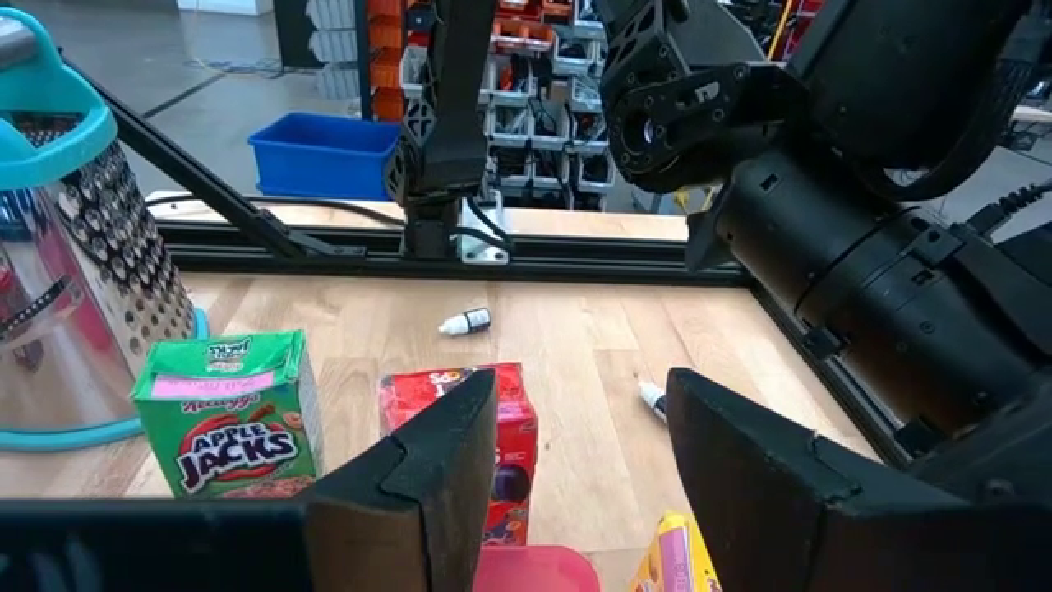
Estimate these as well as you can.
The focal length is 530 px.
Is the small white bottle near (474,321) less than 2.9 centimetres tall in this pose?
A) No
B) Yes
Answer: B
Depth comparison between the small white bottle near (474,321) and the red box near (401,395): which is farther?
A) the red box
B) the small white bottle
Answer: B
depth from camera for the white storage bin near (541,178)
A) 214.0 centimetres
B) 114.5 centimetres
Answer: A
